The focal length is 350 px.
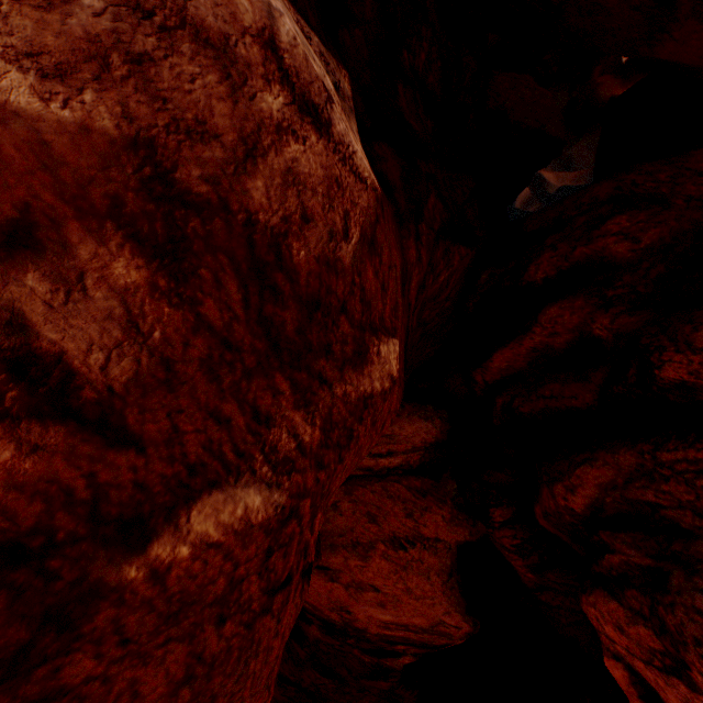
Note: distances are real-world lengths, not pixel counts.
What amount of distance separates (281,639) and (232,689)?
0.92 metres

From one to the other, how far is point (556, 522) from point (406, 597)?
14.9 ft

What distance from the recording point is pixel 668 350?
14.4ft

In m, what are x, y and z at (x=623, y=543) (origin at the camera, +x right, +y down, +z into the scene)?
(3.54, 2.49, 4.57)

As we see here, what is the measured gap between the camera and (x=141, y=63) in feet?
6.03

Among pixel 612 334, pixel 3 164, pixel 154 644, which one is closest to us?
pixel 3 164

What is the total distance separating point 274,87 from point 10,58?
1.56m

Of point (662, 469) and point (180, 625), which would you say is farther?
point (662, 469)

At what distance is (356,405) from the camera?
346cm

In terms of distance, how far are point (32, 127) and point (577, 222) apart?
7.08m

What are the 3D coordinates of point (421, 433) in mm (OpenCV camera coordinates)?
(1789, 2099, 9016)

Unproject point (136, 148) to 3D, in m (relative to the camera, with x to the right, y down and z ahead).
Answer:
(-1.09, -1.03, 1.79)

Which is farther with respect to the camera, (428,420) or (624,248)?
(428,420)

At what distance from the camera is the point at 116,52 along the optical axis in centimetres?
176

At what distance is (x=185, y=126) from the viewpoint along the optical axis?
78.2 inches

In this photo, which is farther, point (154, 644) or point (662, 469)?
point (662, 469)

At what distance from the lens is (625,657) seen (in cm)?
463

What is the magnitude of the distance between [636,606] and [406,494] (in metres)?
5.09

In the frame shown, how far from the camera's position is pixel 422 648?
872 centimetres

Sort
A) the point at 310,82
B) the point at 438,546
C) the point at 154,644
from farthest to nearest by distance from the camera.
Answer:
the point at 438,546, the point at 310,82, the point at 154,644

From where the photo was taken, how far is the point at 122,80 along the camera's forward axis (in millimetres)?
1764

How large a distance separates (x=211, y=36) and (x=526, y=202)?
20670 mm

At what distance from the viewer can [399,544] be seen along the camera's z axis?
28.3 feet
